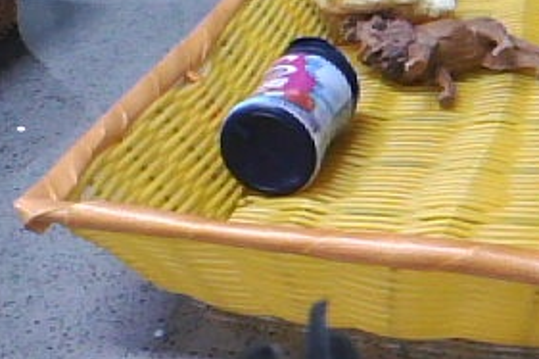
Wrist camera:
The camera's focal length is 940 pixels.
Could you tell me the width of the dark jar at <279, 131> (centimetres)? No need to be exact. Looks like 4cm.
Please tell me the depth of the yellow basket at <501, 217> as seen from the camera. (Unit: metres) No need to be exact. The depth is 0.41m.
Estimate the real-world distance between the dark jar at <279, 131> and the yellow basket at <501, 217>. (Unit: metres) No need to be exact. I'd say 0.10m.
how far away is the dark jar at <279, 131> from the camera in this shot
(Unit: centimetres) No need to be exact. 42cm or so.
